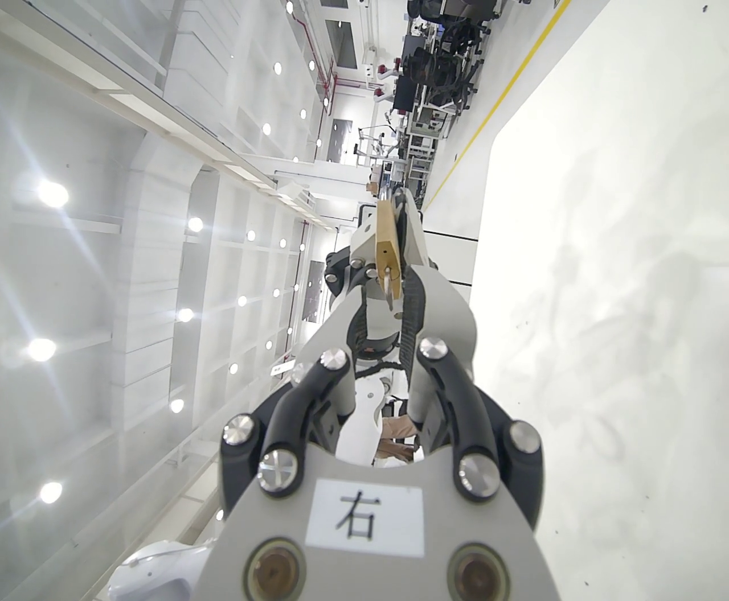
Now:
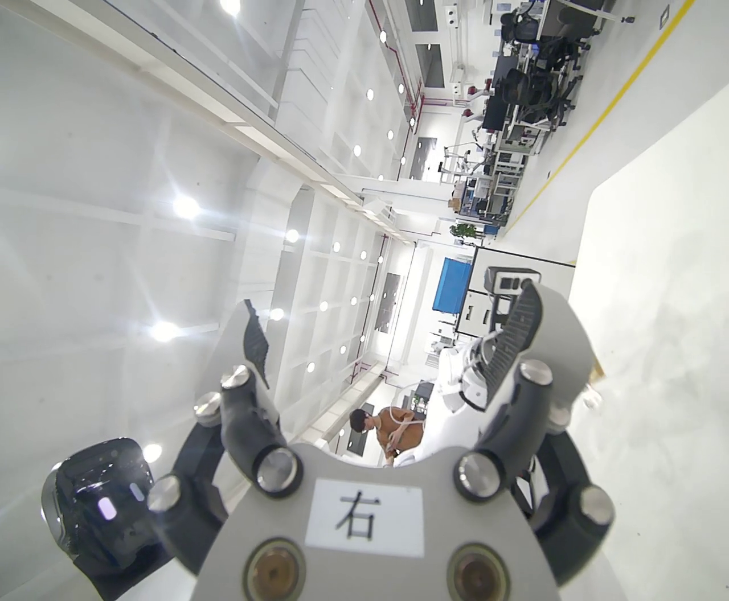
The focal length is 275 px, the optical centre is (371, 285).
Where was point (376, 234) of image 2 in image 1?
[296, 221]
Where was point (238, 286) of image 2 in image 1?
[131, 287]
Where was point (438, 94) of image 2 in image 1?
[351, 75]
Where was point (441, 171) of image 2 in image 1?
[356, 153]
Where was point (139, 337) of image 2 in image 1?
[9, 360]
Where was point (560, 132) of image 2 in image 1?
[464, 116]
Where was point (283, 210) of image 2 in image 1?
[182, 195]
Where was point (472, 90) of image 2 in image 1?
[382, 68]
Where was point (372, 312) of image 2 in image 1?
[298, 302]
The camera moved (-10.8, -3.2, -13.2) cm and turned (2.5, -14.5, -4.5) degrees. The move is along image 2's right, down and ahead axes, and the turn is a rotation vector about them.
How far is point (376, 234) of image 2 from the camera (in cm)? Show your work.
Match in image 1: (296, 221)
Lens distortion: small
Without the rotation = (296, 221) rotated by (-2.5, 14.5, 4.5) degrees = (372, 233)
Disparity in x = 372 - 376 = -4 px, too small to triangulate
Depth by eye ~ 714.9 cm
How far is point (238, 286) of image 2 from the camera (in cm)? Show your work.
Match in image 1: (131, 287)
Lens distortion: too large to triangulate
Depth by eye ~ 380.5 cm
